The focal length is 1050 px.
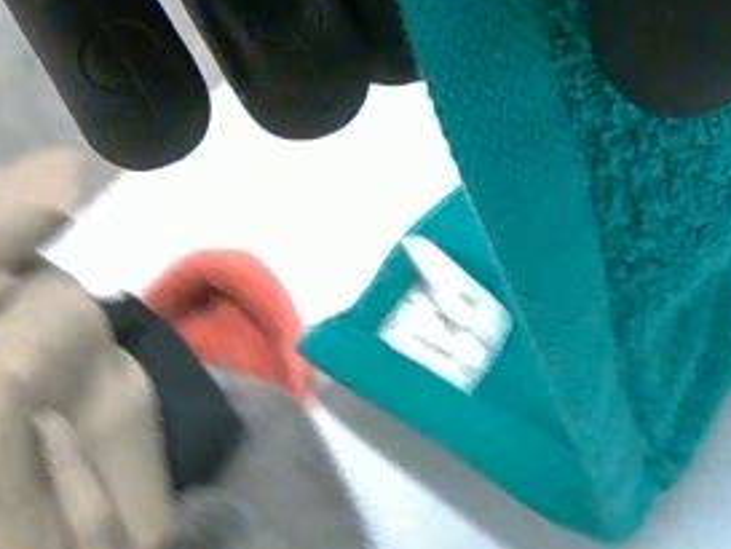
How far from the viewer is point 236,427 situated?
0.408 metres

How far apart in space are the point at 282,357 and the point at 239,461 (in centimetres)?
5.0

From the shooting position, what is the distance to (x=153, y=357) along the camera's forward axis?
435 millimetres

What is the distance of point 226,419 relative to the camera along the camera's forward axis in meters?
0.406

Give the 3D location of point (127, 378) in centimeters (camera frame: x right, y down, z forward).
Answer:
(-8.2, 3.5, 37.6)

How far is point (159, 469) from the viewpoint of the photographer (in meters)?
0.353

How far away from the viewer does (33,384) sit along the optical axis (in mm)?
298

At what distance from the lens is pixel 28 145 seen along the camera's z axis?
0.703 m

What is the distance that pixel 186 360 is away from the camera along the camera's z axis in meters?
0.430

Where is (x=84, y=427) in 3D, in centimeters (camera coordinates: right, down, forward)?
(-8.5, 4.6, 33.4)

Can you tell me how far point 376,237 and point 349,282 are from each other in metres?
0.028

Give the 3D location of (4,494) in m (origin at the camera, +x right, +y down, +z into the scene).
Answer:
(-0.093, 0.056, 0.284)

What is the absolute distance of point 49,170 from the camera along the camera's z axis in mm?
435

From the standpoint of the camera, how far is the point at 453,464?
372 millimetres
